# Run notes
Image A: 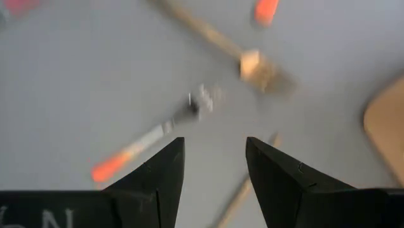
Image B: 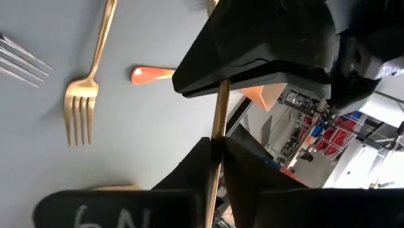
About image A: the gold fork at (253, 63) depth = 217 mm
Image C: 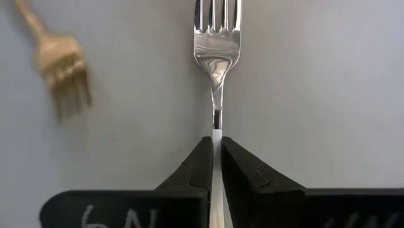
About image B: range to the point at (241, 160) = 78 mm
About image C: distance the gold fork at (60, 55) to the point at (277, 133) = 135 mm
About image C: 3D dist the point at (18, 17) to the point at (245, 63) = 137 mm
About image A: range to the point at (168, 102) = 225 mm
